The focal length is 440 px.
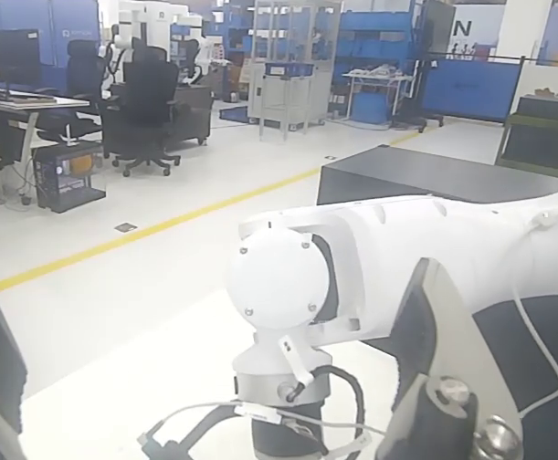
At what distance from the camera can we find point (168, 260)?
2.466 meters

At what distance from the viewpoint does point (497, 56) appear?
647.2cm

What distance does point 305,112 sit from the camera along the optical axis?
5.890m

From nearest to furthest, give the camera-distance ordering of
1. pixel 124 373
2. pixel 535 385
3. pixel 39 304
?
1. pixel 124 373
2. pixel 535 385
3. pixel 39 304

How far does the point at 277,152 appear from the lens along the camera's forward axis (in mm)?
4978

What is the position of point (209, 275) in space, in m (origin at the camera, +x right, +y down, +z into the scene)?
(-0.375, 0.246, 2.358)

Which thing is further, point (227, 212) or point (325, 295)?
point (227, 212)

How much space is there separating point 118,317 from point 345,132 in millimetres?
4807

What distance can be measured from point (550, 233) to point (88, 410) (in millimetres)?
626

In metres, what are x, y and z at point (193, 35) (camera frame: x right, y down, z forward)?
(-0.998, -2.300, 5.076)

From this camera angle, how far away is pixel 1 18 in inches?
149.21

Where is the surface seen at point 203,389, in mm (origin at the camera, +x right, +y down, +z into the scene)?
(-123, 264, 703)

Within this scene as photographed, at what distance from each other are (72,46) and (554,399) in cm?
434.8

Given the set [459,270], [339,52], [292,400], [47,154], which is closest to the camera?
[292,400]

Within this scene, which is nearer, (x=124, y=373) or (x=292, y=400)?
(x=292, y=400)

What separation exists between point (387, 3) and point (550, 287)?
22.507ft

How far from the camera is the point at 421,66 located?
6.362 m

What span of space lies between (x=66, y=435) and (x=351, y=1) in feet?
23.032

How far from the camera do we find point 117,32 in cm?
415.6

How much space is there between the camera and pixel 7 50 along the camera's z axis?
312.4cm

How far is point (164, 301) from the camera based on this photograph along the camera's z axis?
207.4cm

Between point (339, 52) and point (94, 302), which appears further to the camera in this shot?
point (339, 52)

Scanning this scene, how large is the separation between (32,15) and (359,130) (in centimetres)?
420.6
